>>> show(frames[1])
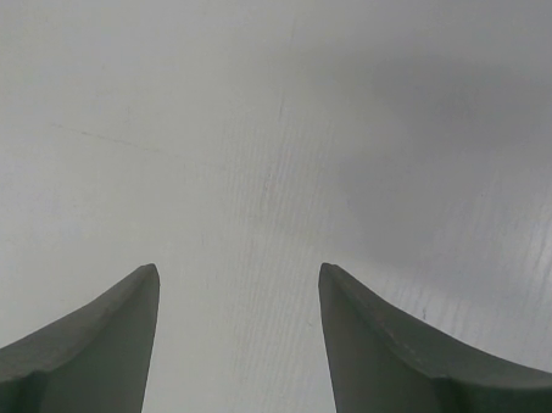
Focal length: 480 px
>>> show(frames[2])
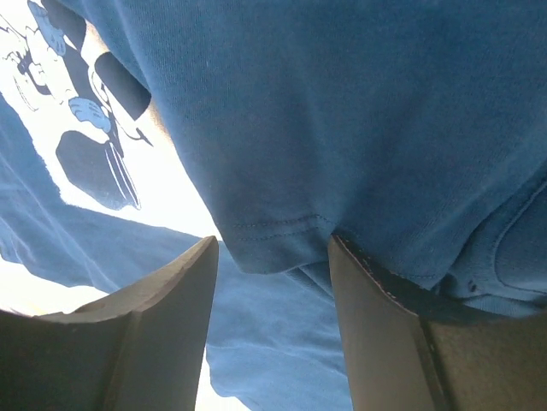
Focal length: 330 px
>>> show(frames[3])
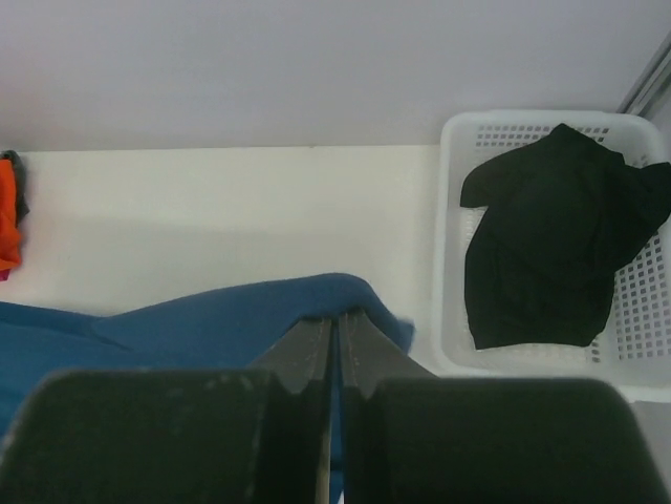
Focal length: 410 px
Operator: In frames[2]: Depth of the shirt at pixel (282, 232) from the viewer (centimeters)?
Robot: 14.9
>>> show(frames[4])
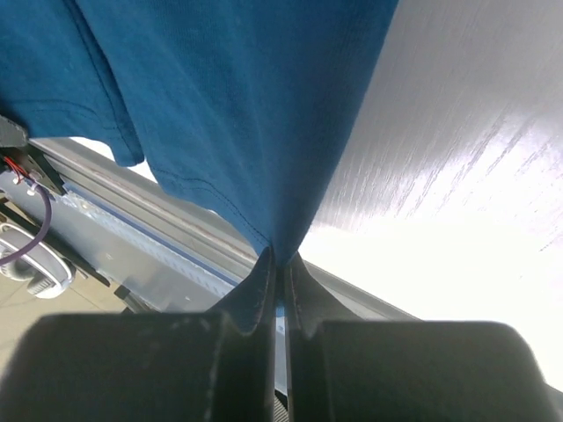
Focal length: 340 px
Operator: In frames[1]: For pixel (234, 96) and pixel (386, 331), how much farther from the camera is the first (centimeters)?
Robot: 19.2
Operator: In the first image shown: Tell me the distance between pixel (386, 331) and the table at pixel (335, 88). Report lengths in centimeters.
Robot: 18.8
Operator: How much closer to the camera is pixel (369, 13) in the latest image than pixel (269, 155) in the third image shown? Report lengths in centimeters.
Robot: 63.8
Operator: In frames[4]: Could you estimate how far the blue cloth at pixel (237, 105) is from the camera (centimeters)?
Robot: 12.7
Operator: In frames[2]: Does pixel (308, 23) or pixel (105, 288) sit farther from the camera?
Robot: pixel (105, 288)
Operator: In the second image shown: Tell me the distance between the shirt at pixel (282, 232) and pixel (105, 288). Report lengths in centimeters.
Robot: 25.7
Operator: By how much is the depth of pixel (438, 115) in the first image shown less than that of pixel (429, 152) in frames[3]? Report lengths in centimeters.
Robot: 42.8
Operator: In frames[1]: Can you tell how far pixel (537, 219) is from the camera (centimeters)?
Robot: 22.8
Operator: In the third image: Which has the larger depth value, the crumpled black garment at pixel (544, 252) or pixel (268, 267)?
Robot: pixel (268, 267)
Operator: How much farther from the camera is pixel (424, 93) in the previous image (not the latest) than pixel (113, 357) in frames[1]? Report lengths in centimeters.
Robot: 47.4
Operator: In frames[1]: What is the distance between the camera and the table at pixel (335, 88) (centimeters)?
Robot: 26.1
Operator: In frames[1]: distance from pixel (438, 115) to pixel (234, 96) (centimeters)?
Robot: 11.6
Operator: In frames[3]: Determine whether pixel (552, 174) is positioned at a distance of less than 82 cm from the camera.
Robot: yes
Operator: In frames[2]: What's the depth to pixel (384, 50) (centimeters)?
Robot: 9.5
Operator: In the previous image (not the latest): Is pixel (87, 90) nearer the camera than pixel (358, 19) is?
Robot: no
